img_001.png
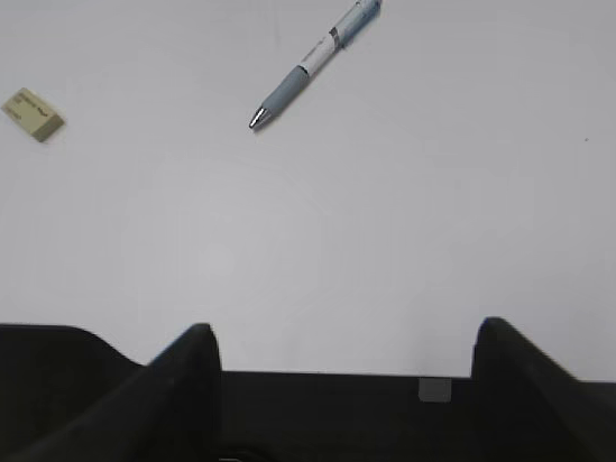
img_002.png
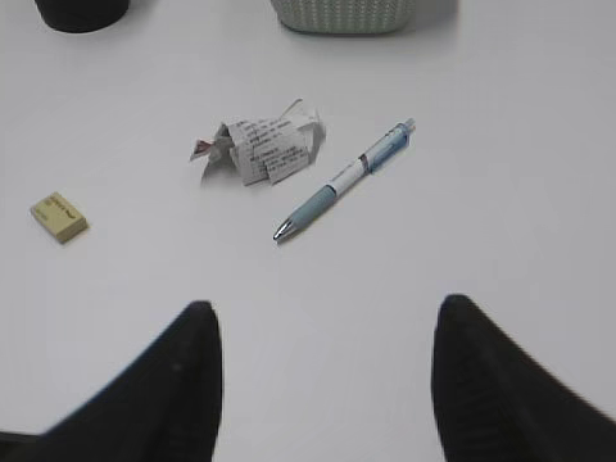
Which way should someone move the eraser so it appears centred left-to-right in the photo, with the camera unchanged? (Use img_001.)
right

